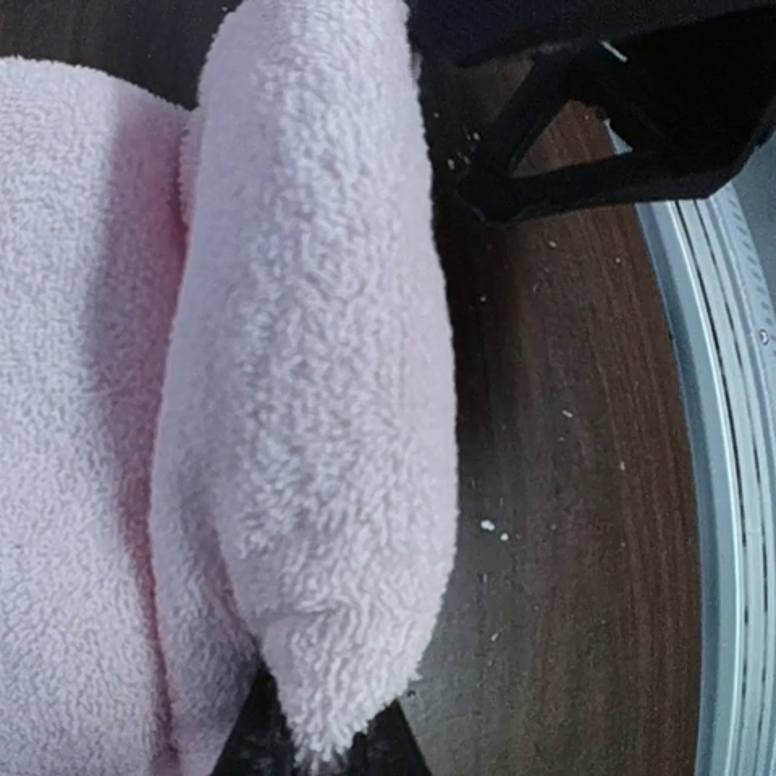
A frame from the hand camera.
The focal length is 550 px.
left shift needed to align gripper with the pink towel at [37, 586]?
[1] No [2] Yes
2
